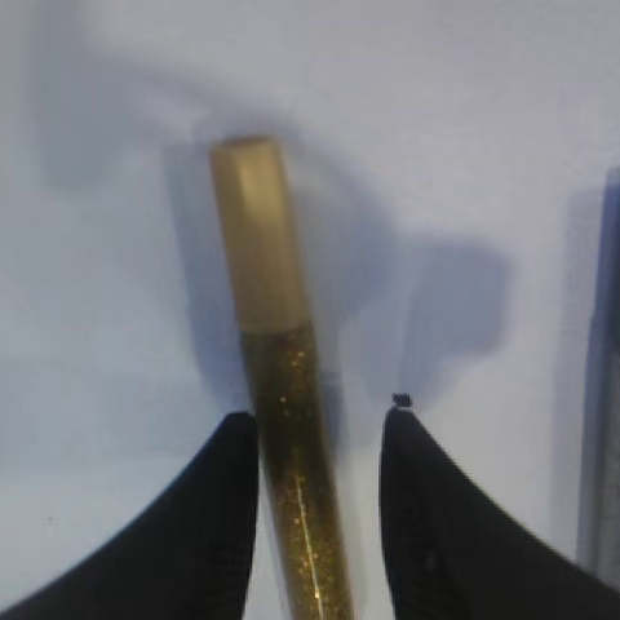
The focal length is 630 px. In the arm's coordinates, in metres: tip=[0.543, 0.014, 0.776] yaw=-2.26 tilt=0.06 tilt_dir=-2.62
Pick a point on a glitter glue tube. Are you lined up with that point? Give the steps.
Glitter glue tube: pixel (247, 164)
Spot straight below the gripper: (320, 448)
Error right in the picture ≈ -0.013 m
Error up in the picture ≈ 0.054 m
Picture right, in the arm's axes = (cos(yaw), sin(yaw)) = (cos(-2.26), sin(-2.26)) = (-0.636, -0.772)
Picture up, in the arm's axes = (-sin(yaw), cos(yaw)) = (0.772, -0.636)
Move = error right * picture right + error up * picture up = -0.013 * (-0.636, -0.772) + 0.054 * (0.772, -0.636) = (0.050, -0.024) m
Target = tip + move = (0.543, 0.014) + (0.050, -0.024) = (0.593, -0.010) m
Distance to move = sqrt(0.050^2 + (-0.024)^2) = 0.055 m
Lined up (within 0.02 m)? 0.055 >= 0.02, so no
